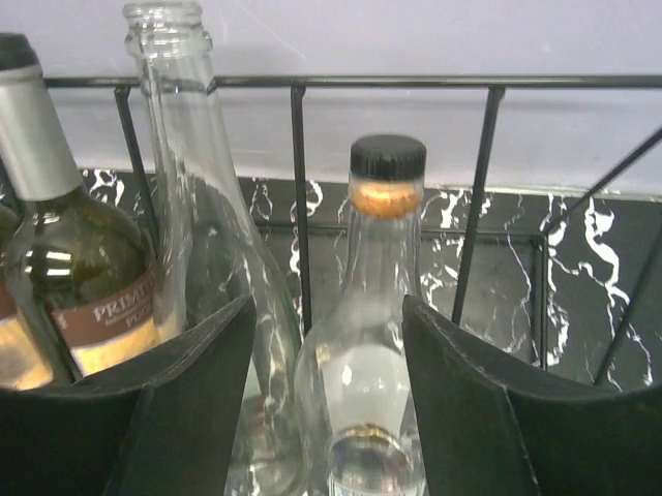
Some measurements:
Operator: is the bottle near (214,250) on the gripper's right side
Format: JSON
Robot: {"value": false}
Operator: how far forward along the gripper's axis is the bottle near (214,250) relative to the finger tips
Give it in mm. Format: JSON
Robot: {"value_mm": 42}
